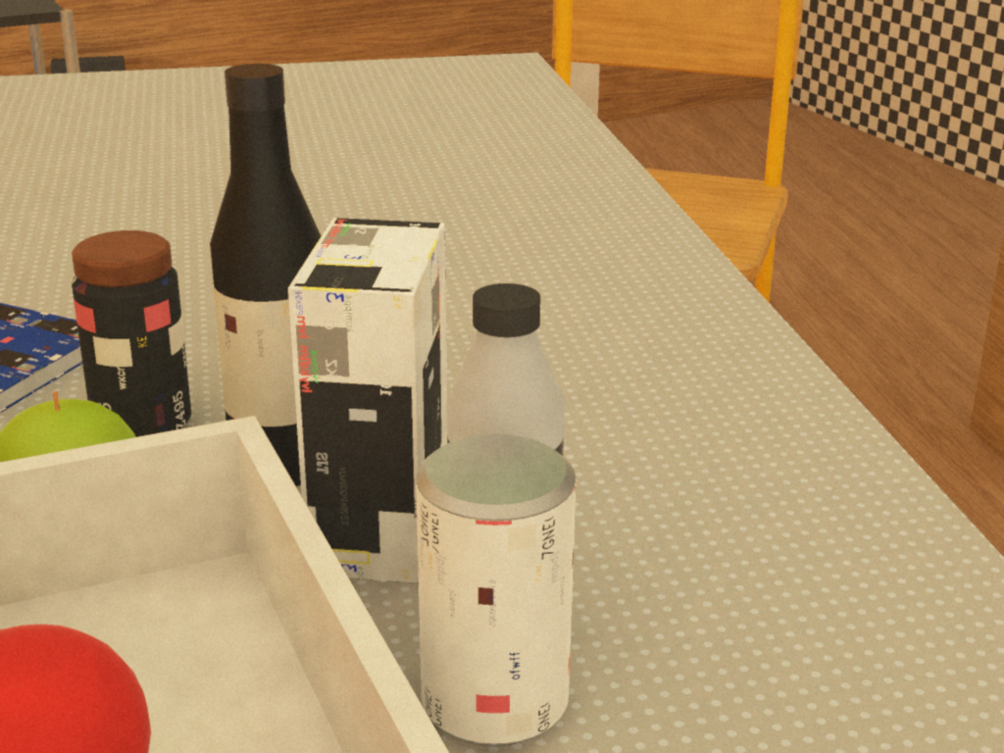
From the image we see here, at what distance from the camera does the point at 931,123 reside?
4.071 metres

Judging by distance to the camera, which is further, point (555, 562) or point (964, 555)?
point (964, 555)

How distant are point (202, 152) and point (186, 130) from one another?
0.246 ft

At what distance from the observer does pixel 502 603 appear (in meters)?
0.580

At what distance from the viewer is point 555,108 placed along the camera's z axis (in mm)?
1503

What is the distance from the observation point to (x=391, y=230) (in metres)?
0.726

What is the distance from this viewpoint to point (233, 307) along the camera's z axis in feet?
2.506

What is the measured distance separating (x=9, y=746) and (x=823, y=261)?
10.119ft

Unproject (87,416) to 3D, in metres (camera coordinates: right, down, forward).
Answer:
(-0.213, 0.020, 0.737)

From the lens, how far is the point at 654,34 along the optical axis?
2.426m

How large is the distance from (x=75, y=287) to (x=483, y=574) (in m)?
0.362

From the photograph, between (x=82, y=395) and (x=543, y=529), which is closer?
(x=543, y=529)

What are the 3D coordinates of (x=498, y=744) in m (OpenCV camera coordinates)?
(-0.001, 0.158, 0.613)

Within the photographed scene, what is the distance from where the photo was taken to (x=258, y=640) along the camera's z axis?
2.227ft

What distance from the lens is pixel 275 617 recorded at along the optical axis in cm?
69.6

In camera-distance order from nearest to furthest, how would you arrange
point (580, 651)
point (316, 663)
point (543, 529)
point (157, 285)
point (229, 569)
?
point (543, 529), point (316, 663), point (580, 651), point (229, 569), point (157, 285)

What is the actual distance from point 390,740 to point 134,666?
0.185 m
